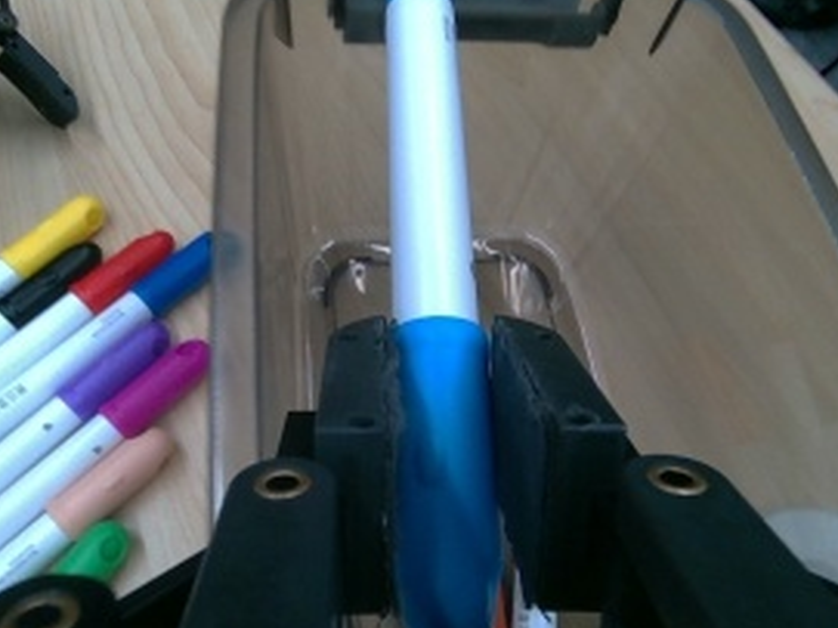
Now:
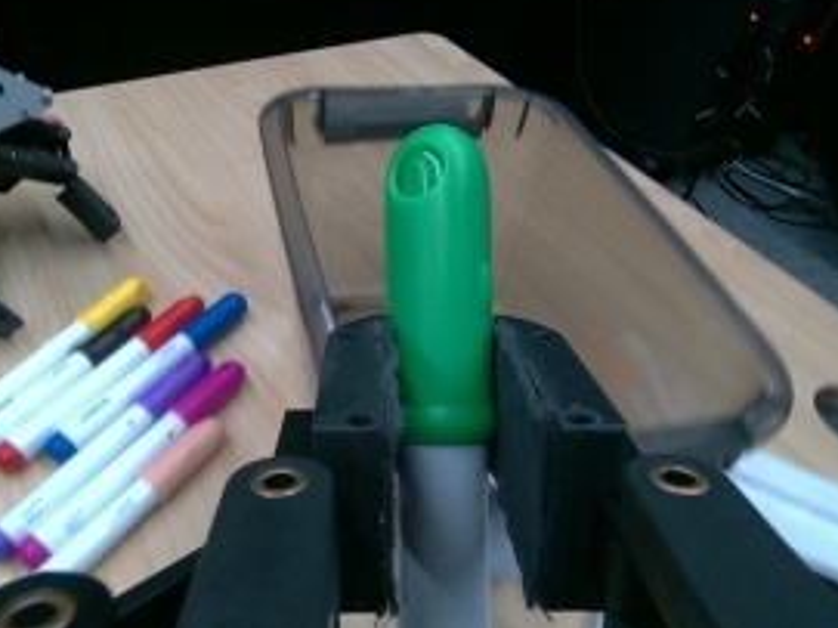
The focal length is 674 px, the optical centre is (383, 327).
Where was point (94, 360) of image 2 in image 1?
[17, 321]
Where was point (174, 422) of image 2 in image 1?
[105, 428]
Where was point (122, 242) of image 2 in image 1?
[85, 131]
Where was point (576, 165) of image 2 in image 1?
[741, 126]
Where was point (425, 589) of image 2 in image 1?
moved
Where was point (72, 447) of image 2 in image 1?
out of view
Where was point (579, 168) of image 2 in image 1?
[746, 134]
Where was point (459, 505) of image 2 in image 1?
moved
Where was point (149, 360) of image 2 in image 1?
[87, 329]
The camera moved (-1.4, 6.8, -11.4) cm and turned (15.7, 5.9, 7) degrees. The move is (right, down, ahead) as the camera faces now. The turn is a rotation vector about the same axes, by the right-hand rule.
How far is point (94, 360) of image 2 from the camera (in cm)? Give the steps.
Same point in image 1: (17, 321)
Lens distortion: small
Without the rotation = (17, 321) rotated by (-15.7, -5.9, -7) degrees = (-85, 571)
Shift in y = 571 - 360 = 211 px
Pixels from centre = 571 - 327 = 244 px
Depth = (focal length * move down - pixels from centre * move ahead) / shift = (674 * 6.8 - 244 * (-11.4)) / 211 = (4583.2 - (-2781.6)) / 211 = 7364.8 / 211 = 34.9 cm
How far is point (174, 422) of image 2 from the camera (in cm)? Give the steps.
Same point in image 1: (105, 428)
Lens distortion: small
Without the rotation = (105, 428) rotated by (-15.7, -5.9, -7) degrees = (17, 686)
Shift in y = 686 - 422 = 264 px
Pixels from centre = 686 - 327 = 359 px
Depth = (focal length * move down - pixels from centre * move ahead) / shift = (674 * 6.8 - 359 * (-11.4)) / 264 = (4583.2 - (-4092.6)) / 264 = 8675.8 / 264 = 32.9 cm
